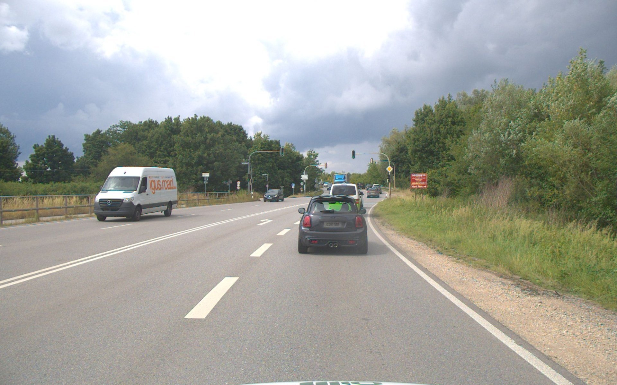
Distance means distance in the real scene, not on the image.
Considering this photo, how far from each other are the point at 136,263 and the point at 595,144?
14.7m

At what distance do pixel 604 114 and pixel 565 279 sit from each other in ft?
30.6

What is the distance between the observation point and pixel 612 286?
333 inches

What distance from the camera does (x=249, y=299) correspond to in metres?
7.39

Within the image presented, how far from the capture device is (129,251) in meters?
13.2

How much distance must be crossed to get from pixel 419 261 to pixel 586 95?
11.7m

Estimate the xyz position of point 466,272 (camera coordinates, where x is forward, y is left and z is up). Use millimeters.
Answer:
(10283, -3024, -1576)

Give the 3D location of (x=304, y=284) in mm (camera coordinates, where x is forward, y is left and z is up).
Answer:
(8623, 144, -1508)

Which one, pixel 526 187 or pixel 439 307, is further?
pixel 526 187

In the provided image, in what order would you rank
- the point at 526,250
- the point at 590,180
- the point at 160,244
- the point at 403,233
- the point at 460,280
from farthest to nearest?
the point at 403,233 > the point at 590,180 > the point at 160,244 > the point at 526,250 > the point at 460,280

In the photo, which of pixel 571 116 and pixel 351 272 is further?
pixel 571 116

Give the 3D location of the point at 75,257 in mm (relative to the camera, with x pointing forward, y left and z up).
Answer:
(11896, 5457, -1487)

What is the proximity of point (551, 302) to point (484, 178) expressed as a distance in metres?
22.7

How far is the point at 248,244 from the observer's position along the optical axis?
48.9 feet

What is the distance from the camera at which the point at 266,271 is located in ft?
32.6

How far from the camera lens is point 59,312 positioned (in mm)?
6512

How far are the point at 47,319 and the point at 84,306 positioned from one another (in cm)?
71

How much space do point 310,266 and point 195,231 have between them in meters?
9.74

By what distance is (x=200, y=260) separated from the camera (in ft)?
37.8

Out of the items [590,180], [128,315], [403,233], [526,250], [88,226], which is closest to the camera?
[128,315]

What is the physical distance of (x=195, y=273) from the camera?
9.67 meters

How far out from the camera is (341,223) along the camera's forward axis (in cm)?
1226
